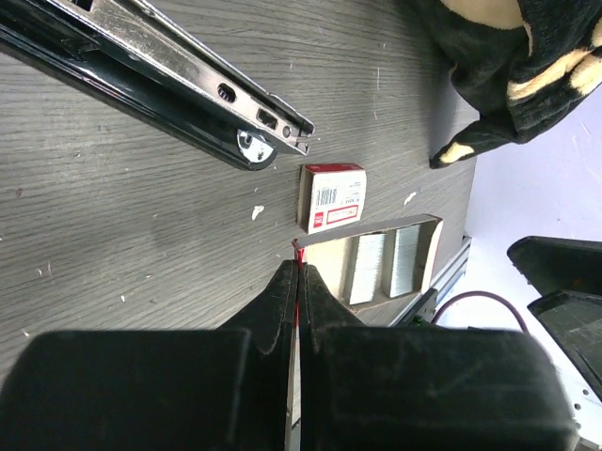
Q1. Give me the range from the camera to the point at [572, 331]. Use a full sentence.
A1. By my estimate, the point at [572, 331] is 12.7 cm from the camera.

Q2. Camera-wise, the point at [530, 90] or the point at [173, 225], which is closer? Use a full sentence.
A2. Checking the point at [530, 90] against the point at [173, 225], the one with less depth is the point at [173, 225].

Q3. Distance of the point at [165, 377] from the lens? Use a full sentence.
A3. The camera is separated from the point at [165, 377] by 3.2 cm.

Q4. Straight-line distance, the point at [165, 377] to the point at [173, 225]? Use a full sentence.
A4. The point at [173, 225] lies at a distance from the point at [165, 377] of about 14.2 cm.

Q5. The point at [218, 17] and the point at [71, 283]: which of them is farther from the lens? Use a full sentence.
A5. From the camera's viewpoint, the farther of the point at [218, 17] and the point at [71, 283] is the point at [218, 17].

